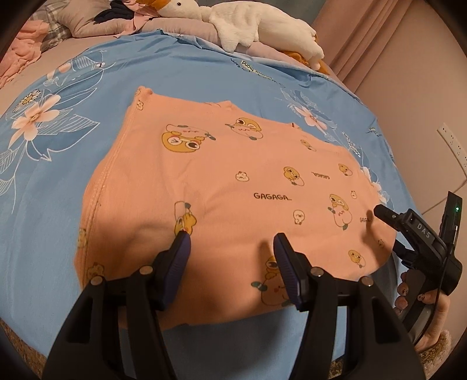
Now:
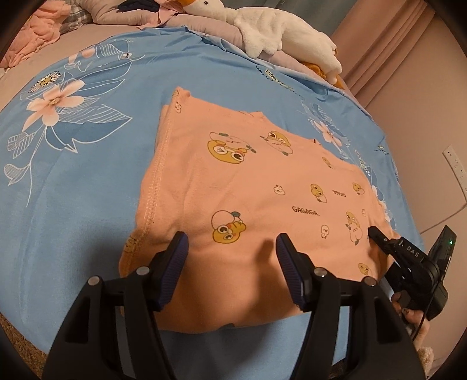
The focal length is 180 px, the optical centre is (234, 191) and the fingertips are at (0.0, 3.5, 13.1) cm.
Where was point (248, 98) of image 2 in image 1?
[218, 89]
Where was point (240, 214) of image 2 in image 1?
[191, 205]
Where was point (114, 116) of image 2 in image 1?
[84, 124]
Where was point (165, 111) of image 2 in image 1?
[128, 111]
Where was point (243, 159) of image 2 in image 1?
[198, 147]
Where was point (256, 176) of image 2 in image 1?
[215, 163]
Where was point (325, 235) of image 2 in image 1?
[300, 221]
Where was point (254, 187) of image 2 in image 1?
[212, 175]
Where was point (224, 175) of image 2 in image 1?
[176, 166]
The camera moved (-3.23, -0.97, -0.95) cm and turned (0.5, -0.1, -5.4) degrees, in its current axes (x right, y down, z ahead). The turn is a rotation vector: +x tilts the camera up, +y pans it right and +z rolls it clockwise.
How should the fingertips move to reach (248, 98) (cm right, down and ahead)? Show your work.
Same point in image 1: (218, 89)
Lens distortion: too large to triangulate
Estimated depth ≈ 27.6 cm
Right of the camera ≈ 2.4 cm
Down from the camera ≈ -15.9 cm
Offset = (right, down, depth) - fingertips = (2.4, -15.9, 27.6) - (0.0, 3.5, 13.1) = (2.4, -19.4, 14.5) cm
Between the fingers? no
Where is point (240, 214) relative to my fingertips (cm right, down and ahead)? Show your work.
Same point in image 1: (191, 205)
Lens distortion: small
Without the rotation = (191, 205) rotated by (-0.5, 0.1, 5.4) degrees = (190, 202)
Disparity in x = 190 - 240 = -50 px
Pixels from centre = 190 - 234 = -44 px
Depth = (focal length * move right - pixels from centre * move ahead) / disparity = (180 * (-3.23) - (-44) * (-0.95)) / (-50) = (-581.4 - 41.8) / (-50) = -623.2 / (-50) = 12.5 cm
Right of the camera = (x - centre x) * depth / focal length = (240 - 234) * 12.5 / 180 = 0.4 cm
Down from the camera = (y - centre y) * depth / focal length = (214 - 191) * 12.5 / 180 = 1.6 cm
Offset = (right, down, depth) - fingertips = (0.4, 1.6, 12.5) - (0.0, 3.5, 13.1) = (0.4, -1.9, -0.6) cm
Between the fingers? no
